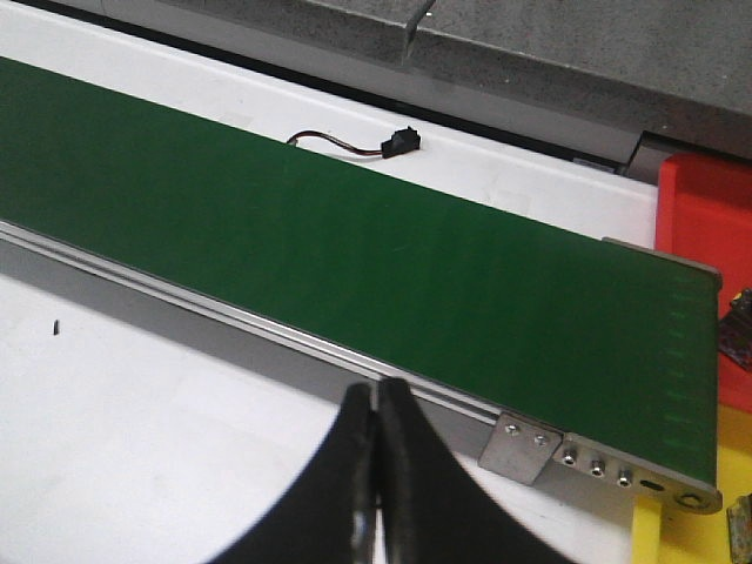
Left/right offset of the yellow tray at x=670, y=535 with respect to the end effector (mm)? Use signs: + is right.
169
My hand camera: how far up or down to the yellow tray at x=670, y=535 from my aim (mm)? Use signs: + is down.
193
Does the TCP fall short of the yellow tray at x=670, y=535 after 110 millimeters along its heading?
yes
